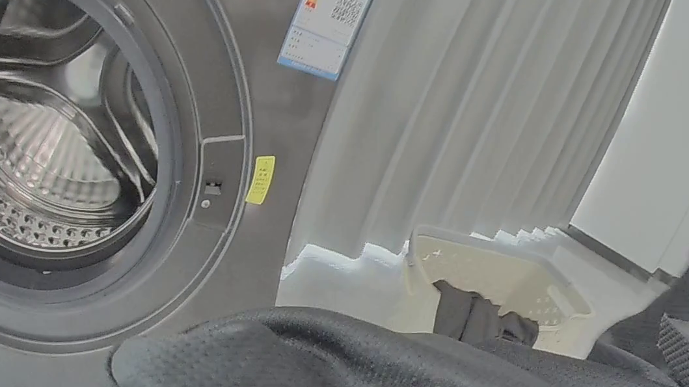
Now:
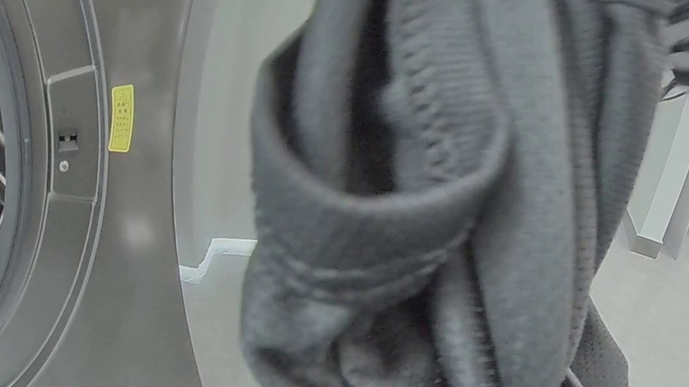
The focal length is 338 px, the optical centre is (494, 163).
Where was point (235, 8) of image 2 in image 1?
[373, 57]
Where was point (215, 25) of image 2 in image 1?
[352, 72]
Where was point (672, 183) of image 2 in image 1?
out of view
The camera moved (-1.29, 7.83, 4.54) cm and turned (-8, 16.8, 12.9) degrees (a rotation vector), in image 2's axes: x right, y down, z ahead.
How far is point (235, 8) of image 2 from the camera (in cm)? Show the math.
In image 1: (373, 57)
Lens distortion: too large to triangulate
Estimated depth ≈ 62.7 cm
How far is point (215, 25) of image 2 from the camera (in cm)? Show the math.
In image 1: (352, 72)
Lens distortion: too large to triangulate
Estimated depth ≈ 54.7 cm
